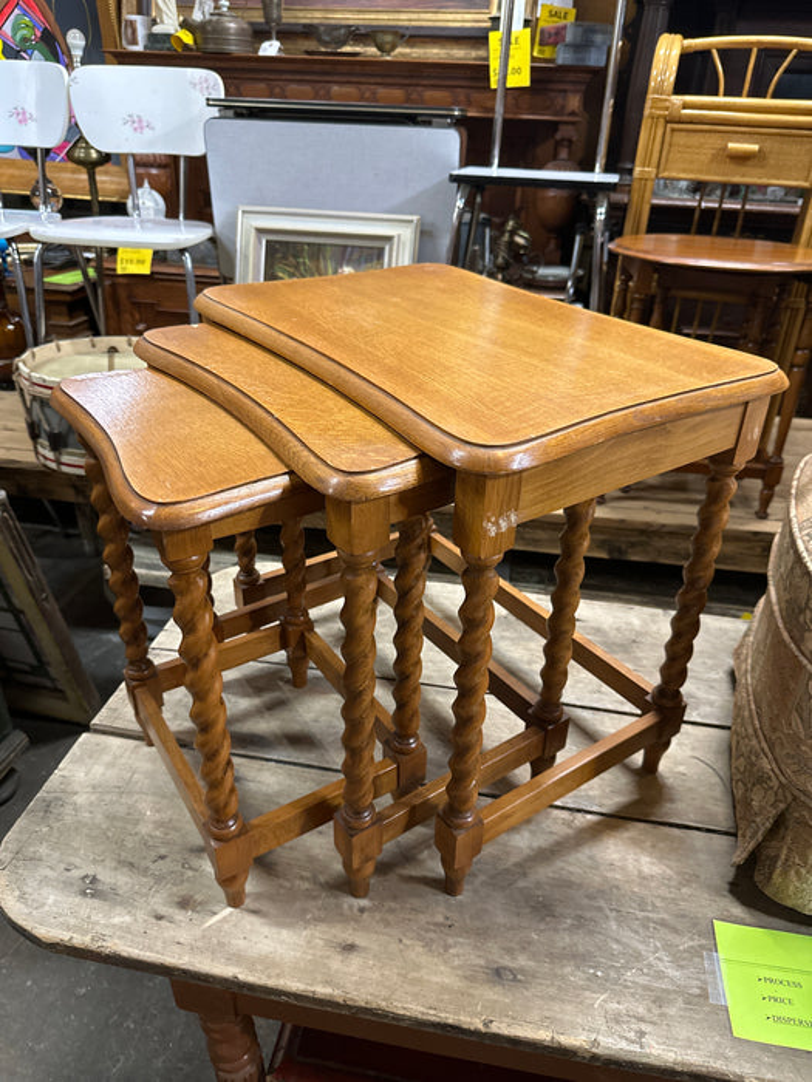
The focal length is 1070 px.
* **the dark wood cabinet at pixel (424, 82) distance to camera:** 320 cm
